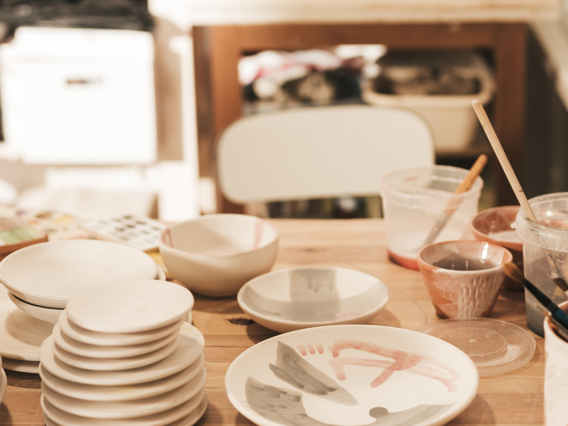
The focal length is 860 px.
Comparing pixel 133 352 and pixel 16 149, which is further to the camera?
pixel 16 149

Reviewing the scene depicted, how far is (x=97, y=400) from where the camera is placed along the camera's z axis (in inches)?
26.1

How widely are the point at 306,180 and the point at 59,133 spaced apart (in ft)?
2.20

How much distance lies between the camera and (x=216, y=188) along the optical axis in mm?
1650

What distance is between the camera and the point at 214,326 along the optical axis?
0.86 m

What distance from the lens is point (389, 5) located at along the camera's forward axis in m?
1.65

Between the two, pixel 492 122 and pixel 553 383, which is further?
pixel 492 122

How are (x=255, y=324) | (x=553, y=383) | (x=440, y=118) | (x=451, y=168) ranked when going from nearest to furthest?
(x=553, y=383) < (x=255, y=324) < (x=451, y=168) < (x=440, y=118)

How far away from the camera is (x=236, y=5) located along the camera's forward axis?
168cm

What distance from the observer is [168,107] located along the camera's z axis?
201 cm

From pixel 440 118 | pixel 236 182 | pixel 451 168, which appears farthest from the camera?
pixel 440 118

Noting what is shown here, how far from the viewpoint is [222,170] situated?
1469 millimetres

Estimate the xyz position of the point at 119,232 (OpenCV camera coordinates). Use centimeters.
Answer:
(-20, 2, 107)

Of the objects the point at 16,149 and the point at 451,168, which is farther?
the point at 16,149

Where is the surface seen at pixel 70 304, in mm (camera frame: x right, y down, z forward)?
(-165, 71, 688)

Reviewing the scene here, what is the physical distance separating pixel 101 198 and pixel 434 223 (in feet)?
4.22

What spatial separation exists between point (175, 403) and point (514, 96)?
1.24 m

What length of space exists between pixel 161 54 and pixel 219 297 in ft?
3.60

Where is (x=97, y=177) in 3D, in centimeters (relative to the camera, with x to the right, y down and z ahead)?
(-49, -10, 233)

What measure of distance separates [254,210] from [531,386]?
48.0 inches

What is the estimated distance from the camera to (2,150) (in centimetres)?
200

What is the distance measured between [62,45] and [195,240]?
99 cm

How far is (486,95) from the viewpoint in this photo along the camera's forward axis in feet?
5.57
